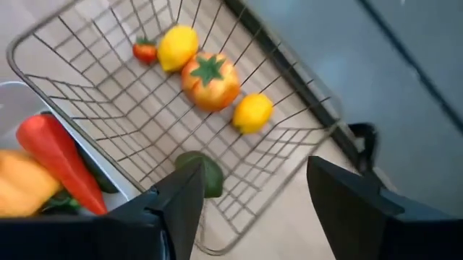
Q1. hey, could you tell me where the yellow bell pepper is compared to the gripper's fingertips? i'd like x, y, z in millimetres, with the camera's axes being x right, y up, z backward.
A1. -220, -39, -132

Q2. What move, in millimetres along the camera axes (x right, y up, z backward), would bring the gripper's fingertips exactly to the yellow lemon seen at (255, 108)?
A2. 21, 49, -213

